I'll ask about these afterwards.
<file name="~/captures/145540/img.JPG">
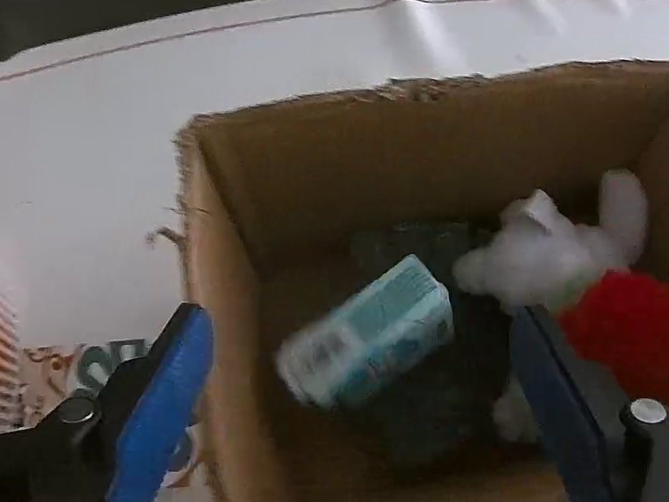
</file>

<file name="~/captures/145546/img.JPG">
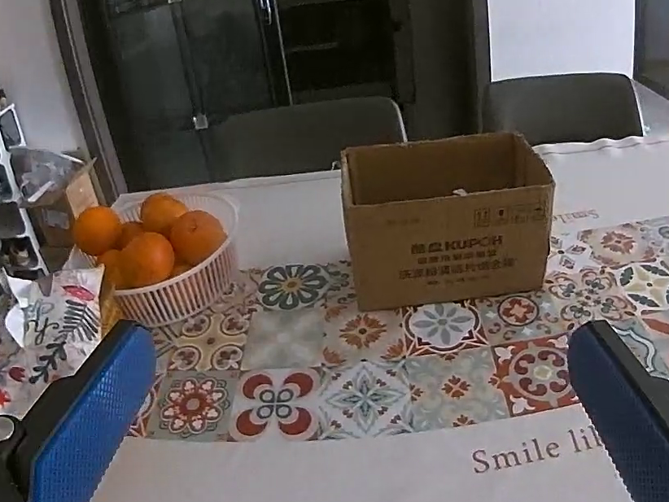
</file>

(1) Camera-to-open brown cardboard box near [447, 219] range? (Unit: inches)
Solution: 21.0
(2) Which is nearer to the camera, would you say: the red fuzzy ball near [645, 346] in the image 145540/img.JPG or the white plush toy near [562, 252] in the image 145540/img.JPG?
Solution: red fuzzy ball
